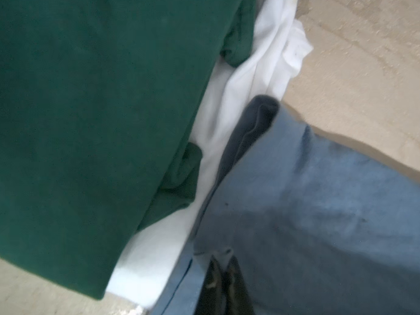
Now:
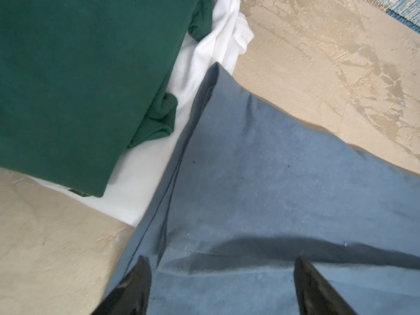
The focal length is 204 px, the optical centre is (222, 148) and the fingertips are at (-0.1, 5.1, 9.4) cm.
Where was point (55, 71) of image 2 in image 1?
[45, 143]
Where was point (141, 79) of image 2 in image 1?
[151, 147]
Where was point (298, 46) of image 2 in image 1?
[378, 54]
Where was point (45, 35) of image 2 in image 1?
[34, 90]
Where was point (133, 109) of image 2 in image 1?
[140, 191]
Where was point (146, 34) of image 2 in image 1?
[159, 78]
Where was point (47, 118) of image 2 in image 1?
[35, 206]
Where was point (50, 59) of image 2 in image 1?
[40, 126]
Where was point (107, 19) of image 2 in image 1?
[110, 58]
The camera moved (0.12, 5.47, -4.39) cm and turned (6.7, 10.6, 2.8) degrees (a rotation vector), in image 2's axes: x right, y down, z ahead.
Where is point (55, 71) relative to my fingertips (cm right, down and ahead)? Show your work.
In image 1: (45, 143)
Lens distortion: small
Corrected for the turn = (45, 143) rotated by (-6.7, -10.6, -2.8) degrees = (-36, 180)
Disparity in y = 180 - 71 = 109 px
Pixels from centre = 180 - 148 = 32 px
Depth = (focal length · move down - pixels from centre · move ahead) / disparity = (204 · 5.47 - 32 · (-4.39)) / 109 = (1115.88 - (-140.48)) / 109 = 1256.36 / 109 = 11.5 cm
Right of the camera ≈ -9.4 cm
Down from the camera ≈ -4.1 cm
From the fingertips = (right, down, depth) - fingertips = (-9.4, -4.1, 11.5) - (-0.1, 5.1, 9.4) = (-9.3, -9.2, 2.1) cm
Is that point where the fingertips would close? no
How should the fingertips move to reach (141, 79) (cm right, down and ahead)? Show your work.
In image 1: (151, 147)
Lens distortion: small
Corrected for the turn = (151, 147) rotated by (-6.7, -10.6, -2.8) degrees = (105, 177)
Disparity in y = 177 - 79 = 98 px
Pixels from centre = 177 - 148 = 29 px
Depth = (focal length · move down - pixels from centre · move ahead) / disparity = (204 · 5.47 - 29 · (-4.39)) / 98 = (1115.88 - (-127.31)) / 98 = 1243.19 / 98 = 12.7 cm
Right of the camera ≈ -5.0 cm
Down from the camera ≈ -4.1 cm
From the fingertips = (right, down, depth) - fingertips = (-5.0, -4.1, 12.7) - (-0.1, 5.1, 9.4) = (-4.9, -9.2, 3.3) cm
Is that point where the fingertips would close? no
